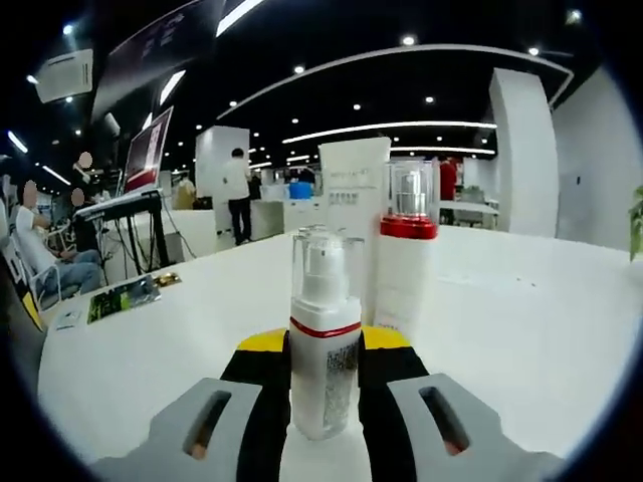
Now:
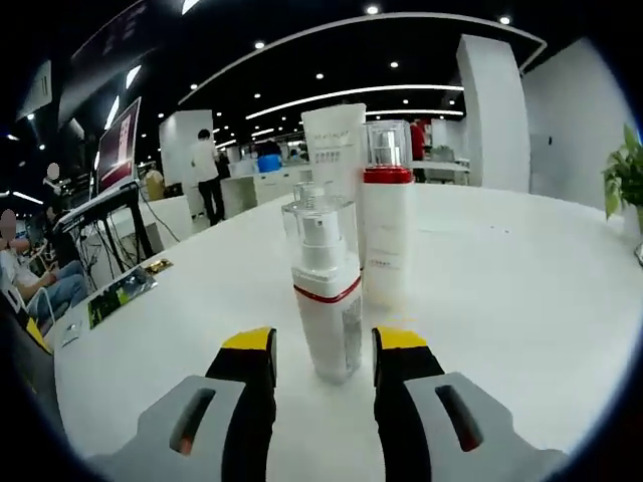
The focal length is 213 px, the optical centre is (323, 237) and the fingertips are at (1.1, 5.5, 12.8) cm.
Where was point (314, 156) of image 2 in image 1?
[329, 195]
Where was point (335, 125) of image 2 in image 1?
[355, 162]
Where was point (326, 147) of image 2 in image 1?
[342, 187]
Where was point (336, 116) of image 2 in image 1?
[356, 153]
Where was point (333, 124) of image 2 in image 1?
[353, 161]
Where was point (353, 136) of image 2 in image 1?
[374, 175]
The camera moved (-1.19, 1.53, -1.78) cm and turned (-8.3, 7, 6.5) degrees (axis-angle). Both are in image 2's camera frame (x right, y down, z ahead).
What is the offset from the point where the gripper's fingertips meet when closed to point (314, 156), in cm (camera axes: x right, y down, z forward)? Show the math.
In image 1: (329, 195)
Lens distortion: small
Without the rotation = (329, 195) rotated by (8.3, -7, -6.5) degrees = (296, 163)
Parallax in x = 296 - 314 = -18 px
Pixels from centre = 296 - 323 = -27 px
Depth = (focal length · move right - pixels from centre · move ahead) / parallax = (213 · (-1.19) - (-27) · (-1.78)) / (-18) = (-253.47 - 48.06) / (-18) = -301.53 / (-18) = 16.8 cm
Right of the camera ≈ -0.7 cm
Down from the camera ≈ -6.7 cm
From the fingertips = (right, down, depth) - fingertips = (-0.7, -6.7, 16.8) - (1.1, 5.5, 12.8) = (-1.8, -12.2, 4.0) cm
Would closing now pinch that exact spot? no
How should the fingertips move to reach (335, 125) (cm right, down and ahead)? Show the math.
In image 1: (355, 162)
Lens distortion: small
Without the rotation = (355, 162) rotated by (8.3, -7, -6.5) degrees = (319, 124)
Parallax in x = 319 - 335 = -16 px
Pixels from centre = 319 - 323 = -4 px
Depth = (focal length · move right - pixels from centre · move ahead) / parallax = (213 · (-1.19) - (-4) · (-1.78)) / (-16) = (-253.47 - 7.12) / (-16) = -260.59 / (-16) = 16.3 cm
Right of the camera ≈ 1.0 cm
Down from the camera ≈ -9.6 cm
From the fingertips = (right, down, depth) - fingertips = (1.0, -9.6, 16.3) - (1.1, 5.5, 12.8) = (-0.1, -15.1, 3.5) cm
Would closing now pinch that exact spot? no
